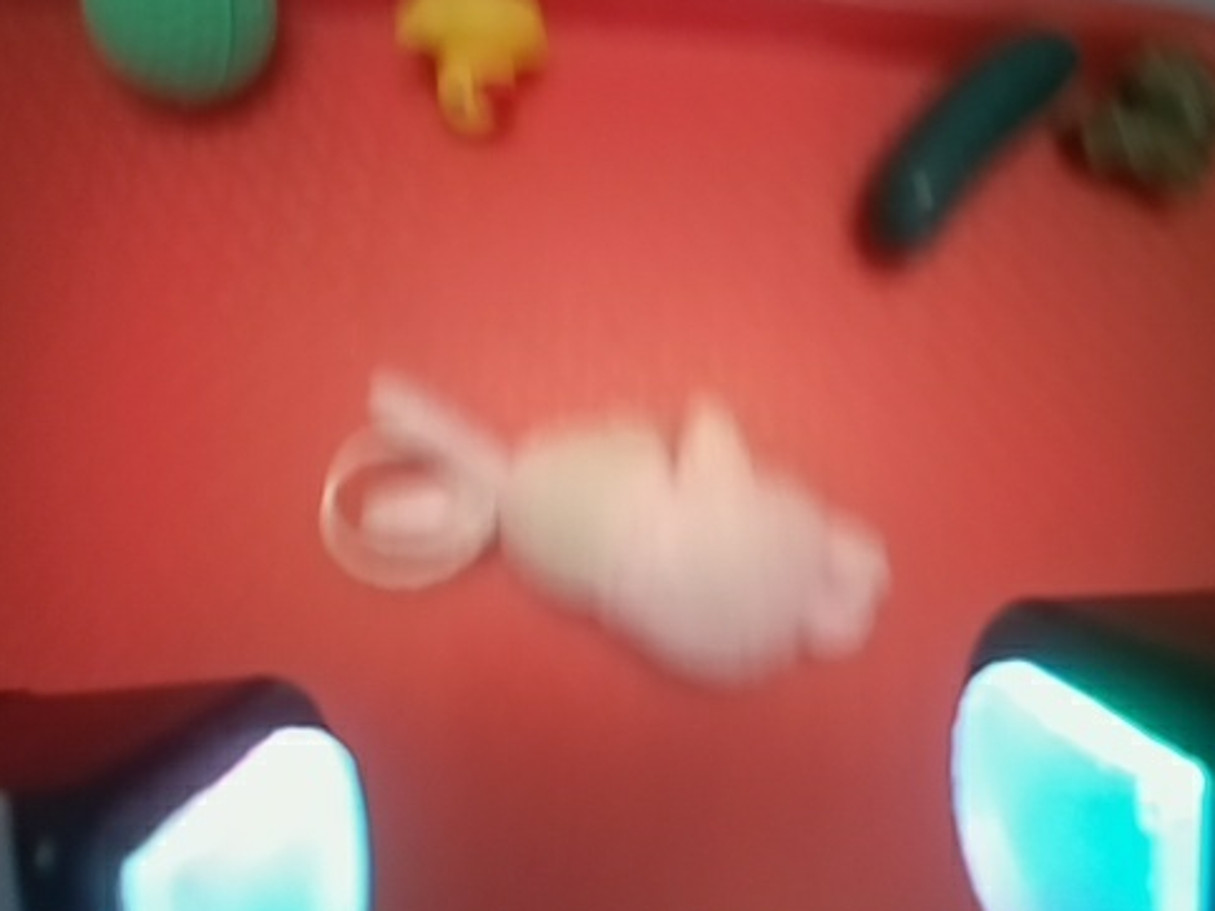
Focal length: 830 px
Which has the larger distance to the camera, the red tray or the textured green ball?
The red tray
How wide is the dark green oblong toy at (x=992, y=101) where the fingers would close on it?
1.8 cm
